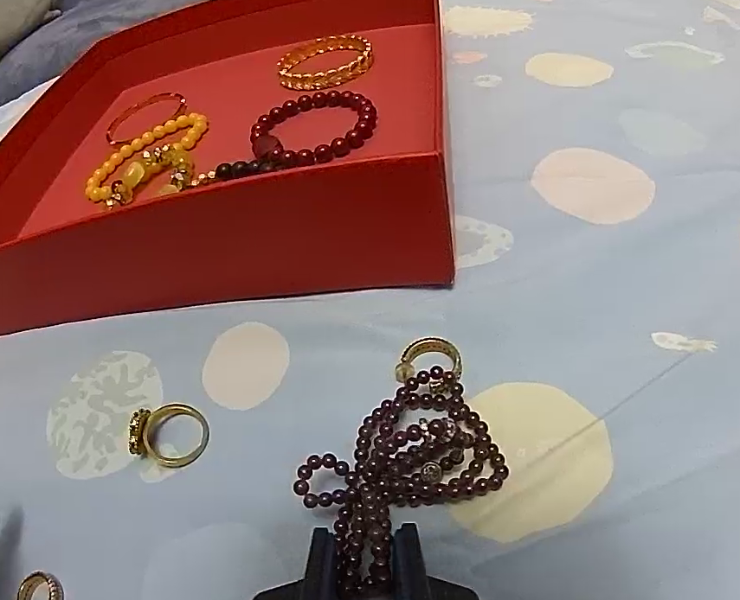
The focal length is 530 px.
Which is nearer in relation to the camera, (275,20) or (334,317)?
(334,317)

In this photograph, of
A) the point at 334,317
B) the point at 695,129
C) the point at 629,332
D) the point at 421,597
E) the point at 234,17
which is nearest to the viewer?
the point at 421,597

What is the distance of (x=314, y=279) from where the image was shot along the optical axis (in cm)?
17.2

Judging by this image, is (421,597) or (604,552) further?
(604,552)

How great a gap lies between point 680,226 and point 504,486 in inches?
4.69

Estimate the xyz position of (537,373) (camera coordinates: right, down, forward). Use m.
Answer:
(0.046, 0.019, 0.143)

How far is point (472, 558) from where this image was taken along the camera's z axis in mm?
113

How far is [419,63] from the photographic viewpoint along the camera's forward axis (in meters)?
0.281

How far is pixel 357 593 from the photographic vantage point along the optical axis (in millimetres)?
112

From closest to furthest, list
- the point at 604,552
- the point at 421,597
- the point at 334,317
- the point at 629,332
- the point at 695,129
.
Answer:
the point at 421,597 → the point at 604,552 → the point at 629,332 → the point at 334,317 → the point at 695,129

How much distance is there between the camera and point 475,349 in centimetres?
15.2

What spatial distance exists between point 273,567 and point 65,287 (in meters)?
0.131

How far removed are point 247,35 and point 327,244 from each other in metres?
0.254

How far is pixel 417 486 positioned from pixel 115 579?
9.1cm

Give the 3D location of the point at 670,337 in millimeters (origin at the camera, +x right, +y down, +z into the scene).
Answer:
(89, 7, 142)

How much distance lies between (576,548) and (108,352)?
0.169 m

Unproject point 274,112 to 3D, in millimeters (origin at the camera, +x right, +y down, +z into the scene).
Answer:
(-47, -97, 261)

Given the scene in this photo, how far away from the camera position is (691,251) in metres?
0.163

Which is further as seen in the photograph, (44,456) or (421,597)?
(44,456)

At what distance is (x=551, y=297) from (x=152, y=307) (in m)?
0.139

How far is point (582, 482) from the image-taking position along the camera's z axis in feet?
0.392

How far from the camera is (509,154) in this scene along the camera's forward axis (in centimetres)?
21.2

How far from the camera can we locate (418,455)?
13.0 centimetres
